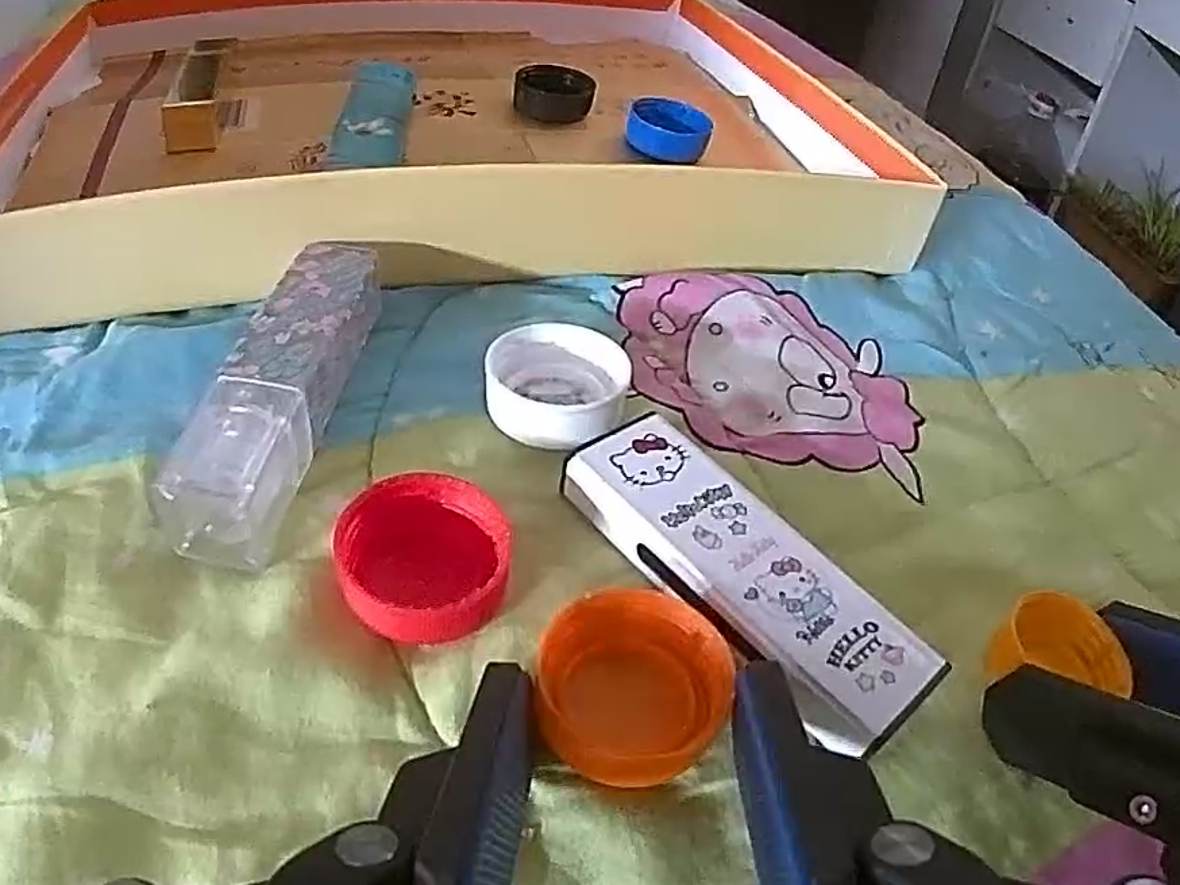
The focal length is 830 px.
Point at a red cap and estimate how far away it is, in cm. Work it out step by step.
Pixel: (421, 557)
Opposite edges: (331, 560), (511, 560)
Size in the image = 511 - 331 = 180 px
Real size: about 3.1 cm
Distance = focal length * real size / size in the image = 830 * 3.1 / 180 = 14.3 cm
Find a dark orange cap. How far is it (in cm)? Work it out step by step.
Pixel: (637, 685)
Opposite edges: (635, 589), (635, 791)
Size in the image = 791 - 589 = 202 px
Real size: about 3.2 cm
Distance = focal length * real size / size in the image = 830 * 3.2 / 202 = 13.1 cm
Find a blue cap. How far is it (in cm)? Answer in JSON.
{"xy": [668, 127], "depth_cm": 29.3}
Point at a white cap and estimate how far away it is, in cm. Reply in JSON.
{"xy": [556, 381], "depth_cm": 17.6}
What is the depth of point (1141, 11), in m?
1.02
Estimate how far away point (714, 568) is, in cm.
14.3
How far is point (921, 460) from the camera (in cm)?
19.3
